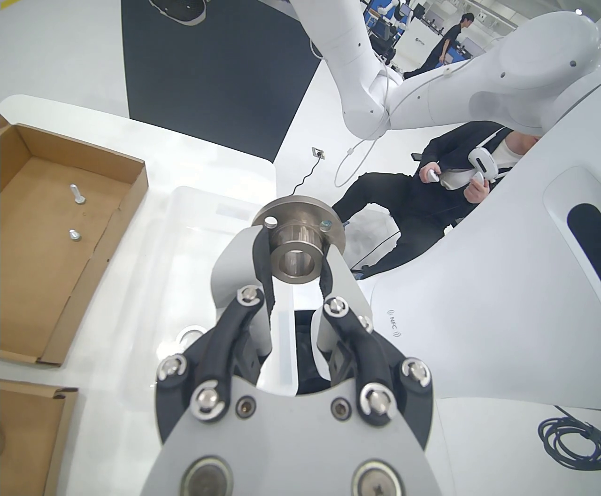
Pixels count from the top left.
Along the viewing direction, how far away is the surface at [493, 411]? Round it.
1.5 meters
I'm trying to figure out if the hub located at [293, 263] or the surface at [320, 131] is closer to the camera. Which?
the hub located at [293, 263]
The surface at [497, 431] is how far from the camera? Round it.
1.5 meters
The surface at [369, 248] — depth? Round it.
1.7 meters
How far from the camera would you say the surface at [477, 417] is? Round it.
1.4 meters
